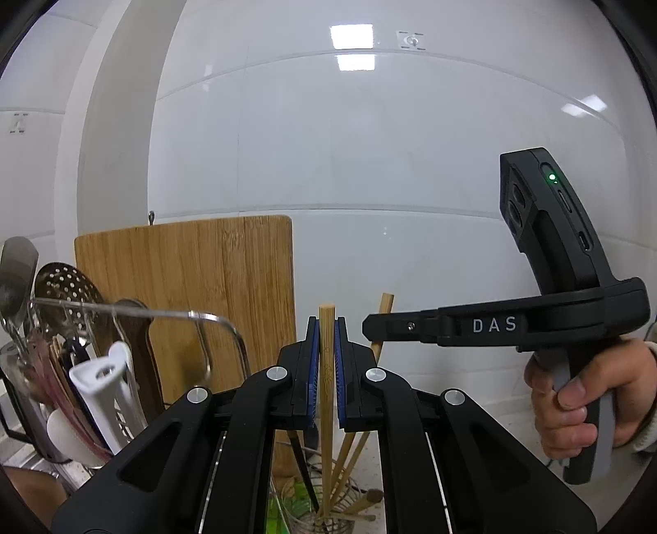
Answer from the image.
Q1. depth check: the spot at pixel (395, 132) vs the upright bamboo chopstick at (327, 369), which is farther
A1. the spot at pixel (395, 132)

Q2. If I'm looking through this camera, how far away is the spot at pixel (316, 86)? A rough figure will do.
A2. about 36 cm

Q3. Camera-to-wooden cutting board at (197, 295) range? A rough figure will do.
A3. about 19 cm

